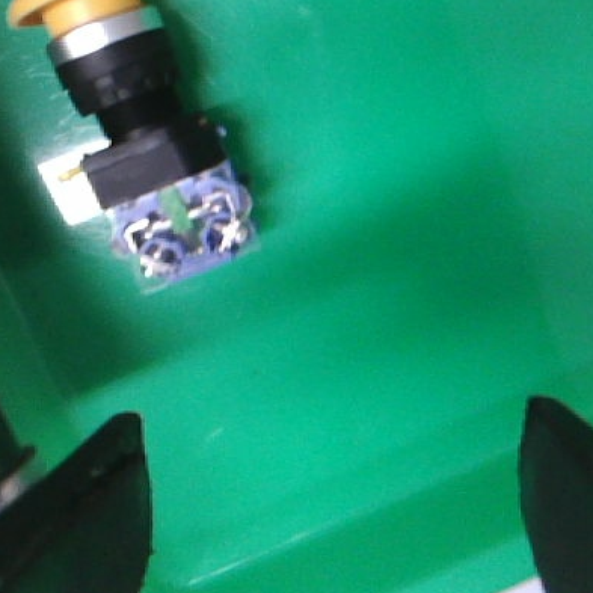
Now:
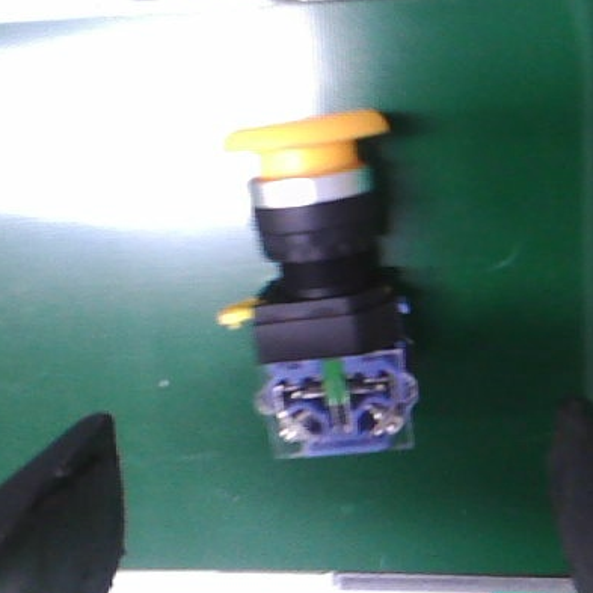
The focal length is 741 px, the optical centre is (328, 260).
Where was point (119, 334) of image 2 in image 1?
out of view
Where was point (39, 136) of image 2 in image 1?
out of view
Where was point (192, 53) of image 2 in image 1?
out of view
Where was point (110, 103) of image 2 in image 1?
out of view
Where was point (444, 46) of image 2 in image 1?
out of view
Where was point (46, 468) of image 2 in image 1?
on the gripper
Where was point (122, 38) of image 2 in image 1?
out of view
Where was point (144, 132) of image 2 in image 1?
out of view
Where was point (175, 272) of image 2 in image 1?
out of view
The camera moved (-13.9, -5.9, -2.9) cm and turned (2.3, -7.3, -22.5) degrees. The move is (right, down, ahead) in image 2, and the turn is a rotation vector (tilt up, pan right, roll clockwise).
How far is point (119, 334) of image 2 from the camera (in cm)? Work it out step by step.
Same point in image 1: out of view, so can't triangulate
Depth ≈ 19.9 cm
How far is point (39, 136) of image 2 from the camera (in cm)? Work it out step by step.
Same point in image 1: out of view, so can't triangulate
Depth ≈ 19.2 cm
